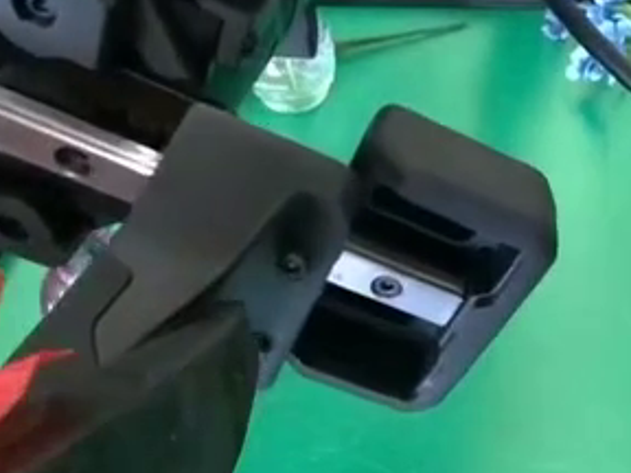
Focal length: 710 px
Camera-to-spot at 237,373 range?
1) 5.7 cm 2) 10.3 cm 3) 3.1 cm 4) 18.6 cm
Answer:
2) 10.3 cm
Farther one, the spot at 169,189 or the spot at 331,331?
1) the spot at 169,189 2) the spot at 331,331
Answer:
2) the spot at 331,331
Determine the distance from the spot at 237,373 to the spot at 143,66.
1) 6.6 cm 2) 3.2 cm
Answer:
1) 6.6 cm
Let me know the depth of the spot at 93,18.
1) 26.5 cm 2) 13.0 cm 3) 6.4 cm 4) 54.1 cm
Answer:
2) 13.0 cm
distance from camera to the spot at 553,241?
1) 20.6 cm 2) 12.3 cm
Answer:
2) 12.3 cm
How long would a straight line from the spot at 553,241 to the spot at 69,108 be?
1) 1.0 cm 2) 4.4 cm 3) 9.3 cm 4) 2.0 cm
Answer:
3) 9.3 cm
